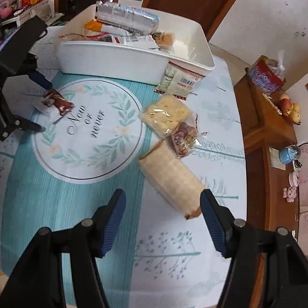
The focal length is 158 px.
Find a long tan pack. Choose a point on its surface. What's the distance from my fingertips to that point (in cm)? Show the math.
Where the fingertips would meet: at (164, 194), depth ≈ 12.9 cm
Long tan pack: at (171, 179), depth ≈ 22.7 cm
Ahead = object depth − fingertip depth = 22.7 − 12.9 = 9.8 cm
Right of the fingertips ≈ 1.1 cm
Down from the fingertips ≈ 0.6 cm
Straight-line distance = √(ahead² + right² + down²) = √(9.8² + 1.1² + 0.6²) = 9.9 cm
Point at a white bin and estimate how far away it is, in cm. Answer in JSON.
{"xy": [133, 61], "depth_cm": 24.0}
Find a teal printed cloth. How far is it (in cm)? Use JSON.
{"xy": [79, 195], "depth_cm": 19.6}
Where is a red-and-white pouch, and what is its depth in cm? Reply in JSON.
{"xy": [178, 79], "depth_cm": 25.9}
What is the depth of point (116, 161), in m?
0.23
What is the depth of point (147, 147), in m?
0.25
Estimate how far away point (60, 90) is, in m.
0.24
